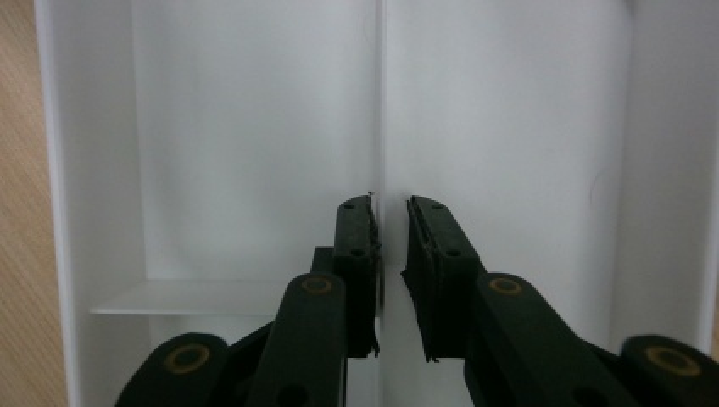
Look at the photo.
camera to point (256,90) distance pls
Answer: 11.4 cm
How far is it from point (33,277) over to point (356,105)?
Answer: 12.0 cm
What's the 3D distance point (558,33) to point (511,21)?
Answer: 1.5 cm
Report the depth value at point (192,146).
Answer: 11.6 cm
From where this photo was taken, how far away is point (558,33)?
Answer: 11.0 cm
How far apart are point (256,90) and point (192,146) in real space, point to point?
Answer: 2.7 cm
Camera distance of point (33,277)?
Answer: 12.1 cm
